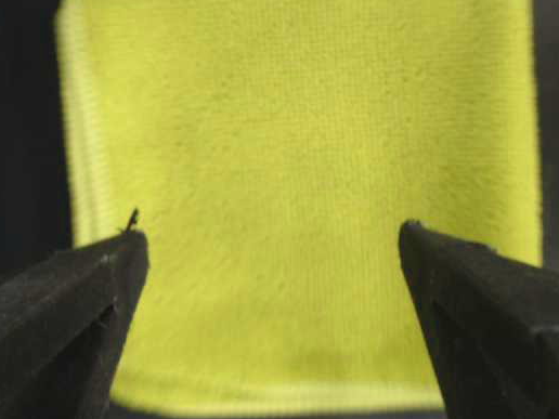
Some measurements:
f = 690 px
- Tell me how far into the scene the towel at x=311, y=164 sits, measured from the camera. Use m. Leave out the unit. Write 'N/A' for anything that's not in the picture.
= 0.235
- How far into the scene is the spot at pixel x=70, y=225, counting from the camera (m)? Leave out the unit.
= 0.255
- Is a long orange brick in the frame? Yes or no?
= No
